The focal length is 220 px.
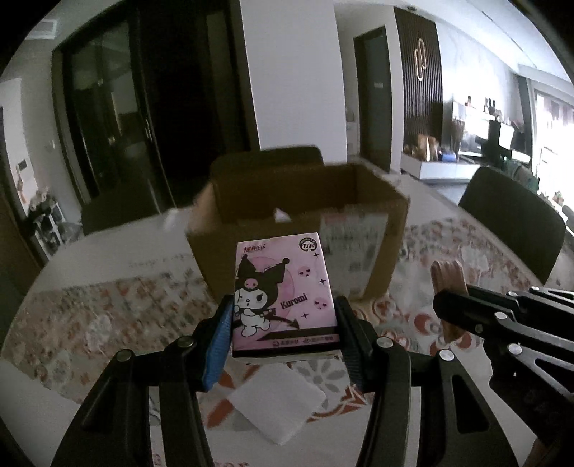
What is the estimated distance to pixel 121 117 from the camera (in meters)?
1.061

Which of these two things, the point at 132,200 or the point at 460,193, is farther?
the point at 460,193

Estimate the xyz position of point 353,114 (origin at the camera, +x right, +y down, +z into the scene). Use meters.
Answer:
(1.143, -2.149, 3.060)

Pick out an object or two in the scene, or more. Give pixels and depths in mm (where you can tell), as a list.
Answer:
- pink tissue pack (283,294): 110 mm
- open cardboard box (297,215)
- white square sheet (280,406): 189 mm
- white table (107,259): 452 mm

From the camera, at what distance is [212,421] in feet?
0.574

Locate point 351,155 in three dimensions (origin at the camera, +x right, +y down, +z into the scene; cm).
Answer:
(112.0, -149.8, 337.5)

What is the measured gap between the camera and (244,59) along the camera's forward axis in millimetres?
951

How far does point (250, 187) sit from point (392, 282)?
10.29 inches

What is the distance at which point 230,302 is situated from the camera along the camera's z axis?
10.8 cm

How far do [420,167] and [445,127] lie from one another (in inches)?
38.43

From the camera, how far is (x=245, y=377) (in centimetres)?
22.2

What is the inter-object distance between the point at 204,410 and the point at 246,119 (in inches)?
54.85

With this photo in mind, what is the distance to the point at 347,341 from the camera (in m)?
0.086

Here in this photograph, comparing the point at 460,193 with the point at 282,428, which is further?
the point at 460,193

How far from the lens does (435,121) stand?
6.492 feet

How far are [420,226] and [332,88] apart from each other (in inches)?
47.36

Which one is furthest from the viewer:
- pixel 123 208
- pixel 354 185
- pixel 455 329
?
pixel 123 208

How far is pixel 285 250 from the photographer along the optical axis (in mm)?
127
